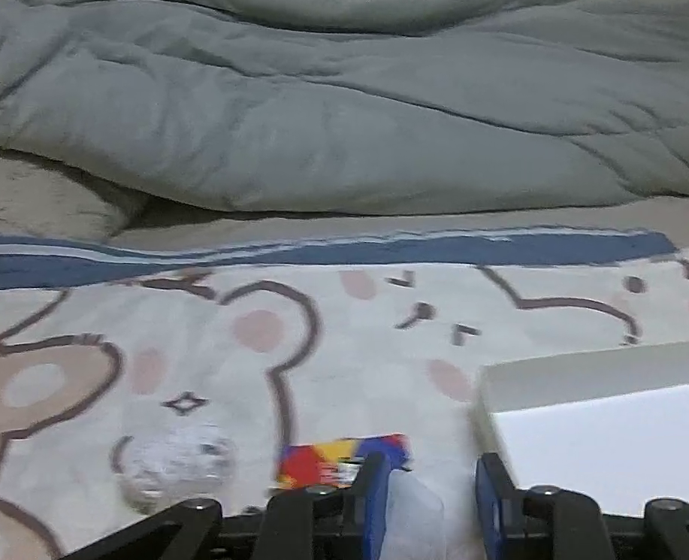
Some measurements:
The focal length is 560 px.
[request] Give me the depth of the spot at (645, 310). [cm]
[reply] 52.4 cm.
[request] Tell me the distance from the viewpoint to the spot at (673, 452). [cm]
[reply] 37.2 cm.
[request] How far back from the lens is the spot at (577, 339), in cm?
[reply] 49.1 cm.
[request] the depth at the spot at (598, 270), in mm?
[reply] 570 mm.
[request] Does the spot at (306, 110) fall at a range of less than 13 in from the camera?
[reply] No.
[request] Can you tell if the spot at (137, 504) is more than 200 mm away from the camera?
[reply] Yes.
